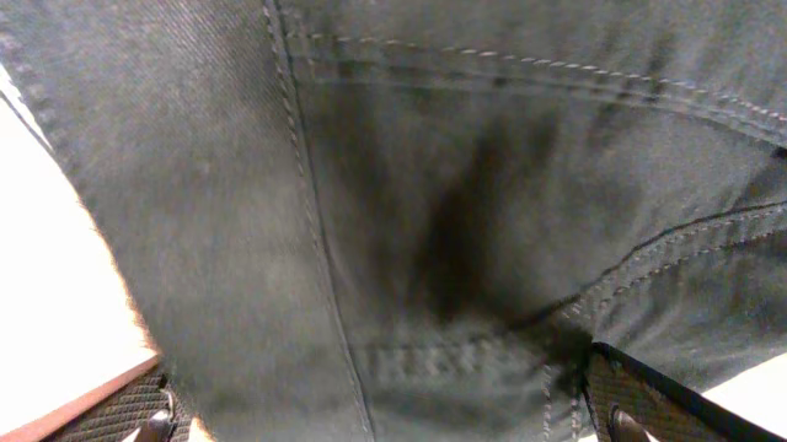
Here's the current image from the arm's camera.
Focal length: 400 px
Is the gripper's aim off the black garment at (416, 190) by no more than 0.68 inches? (Y/N) Answer: N
Could you estimate how far the black garment at (416, 190) is from the camera? Measure in inches. Round it. Answer: 3 inches
